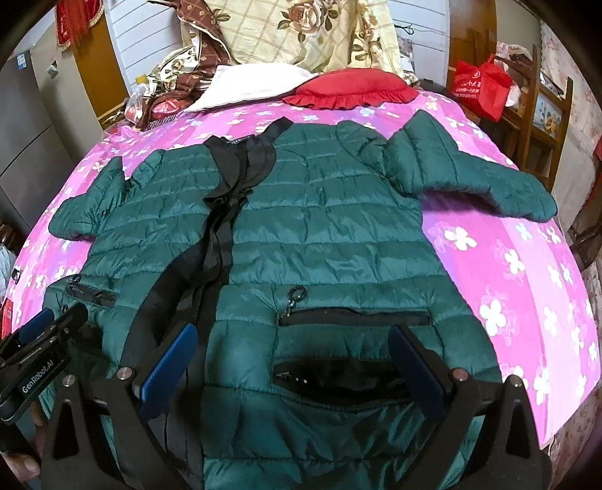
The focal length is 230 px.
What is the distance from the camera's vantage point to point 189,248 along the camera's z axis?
0.20 metres

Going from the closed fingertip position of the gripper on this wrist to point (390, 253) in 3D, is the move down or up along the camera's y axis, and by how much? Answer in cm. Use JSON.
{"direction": "up", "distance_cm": 4.0}

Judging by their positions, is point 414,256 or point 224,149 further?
point 224,149

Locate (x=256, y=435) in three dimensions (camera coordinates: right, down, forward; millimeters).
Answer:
(-20, 105, 105)

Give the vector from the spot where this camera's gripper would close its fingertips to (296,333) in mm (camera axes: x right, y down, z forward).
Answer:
(3, 13, 15)

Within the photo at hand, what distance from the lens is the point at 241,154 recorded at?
0.32m

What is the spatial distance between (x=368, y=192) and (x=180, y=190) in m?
0.26

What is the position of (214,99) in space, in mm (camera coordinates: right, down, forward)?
(-242, -499, 575)

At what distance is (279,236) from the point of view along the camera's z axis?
0.720 ft

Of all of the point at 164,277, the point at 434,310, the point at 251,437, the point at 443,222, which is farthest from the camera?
the point at 443,222

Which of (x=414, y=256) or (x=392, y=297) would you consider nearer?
(x=392, y=297)

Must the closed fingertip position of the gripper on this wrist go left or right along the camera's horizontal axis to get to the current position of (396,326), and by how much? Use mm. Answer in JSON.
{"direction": "right", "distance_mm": 51}

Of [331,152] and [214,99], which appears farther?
[214,99]

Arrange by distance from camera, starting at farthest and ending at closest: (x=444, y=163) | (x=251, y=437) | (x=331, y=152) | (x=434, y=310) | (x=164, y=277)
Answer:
(x=331, y=152) > (x=444, y=163) > (x=164, y=277) > (x=434, y=310) > (x=251, y=437)

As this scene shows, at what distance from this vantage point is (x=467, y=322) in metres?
0.13

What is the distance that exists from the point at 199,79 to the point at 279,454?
1094 millimetres

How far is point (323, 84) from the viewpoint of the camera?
0.49 metres

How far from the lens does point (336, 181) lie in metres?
0.26

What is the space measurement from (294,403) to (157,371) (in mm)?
83

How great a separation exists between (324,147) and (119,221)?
12.94 inches

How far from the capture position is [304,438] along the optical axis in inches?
4.20

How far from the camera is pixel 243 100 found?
581mm

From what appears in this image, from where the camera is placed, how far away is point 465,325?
0.12 metres

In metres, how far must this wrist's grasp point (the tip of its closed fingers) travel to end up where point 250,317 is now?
0.04

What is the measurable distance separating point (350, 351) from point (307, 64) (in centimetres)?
104.6

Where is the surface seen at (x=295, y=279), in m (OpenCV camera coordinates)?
(0.004, 0.018, 0.188)

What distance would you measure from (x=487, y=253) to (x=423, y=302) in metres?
0.15
